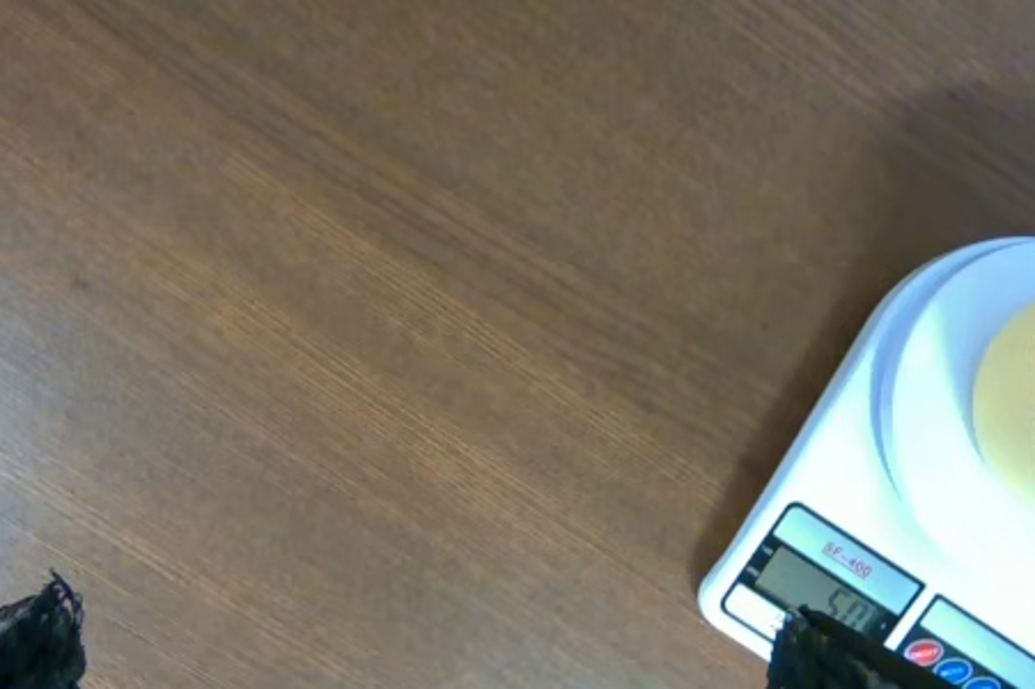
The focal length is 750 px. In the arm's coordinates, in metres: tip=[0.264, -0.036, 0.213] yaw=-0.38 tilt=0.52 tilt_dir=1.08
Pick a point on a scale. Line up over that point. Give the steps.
Scale: pixel (875, 543)
Going straight down, the gripper lands at: (402, 494)
Error right in the image ≈ 0.196 m
Error up in the image ≈ -0.017 m
Image right, in the arm's axes = (cos(yaw), sin(yaw)) = (cos(-0.38), sin(-0.38)) = (0.929, -0.371)
Image up, in the arm's axes = (-sin(yaw), cos(yaw)) = (0.371, 0.929)
Move = error right · image right + error up · image up = 0.196 · (0.929, -0.371) + (-0.017) · (0.371, 0.929) = (0.176, -0.089) m
Target = tip + move = (0.264, -0.036) + (0.176, -0.089) = (0.440, -0.125) m
Length of the move = √(0.176² + (-0.089)²) = 0.197 m
Lined up already (within 0.02 m)? 0.197 ≥ 0.02, so no
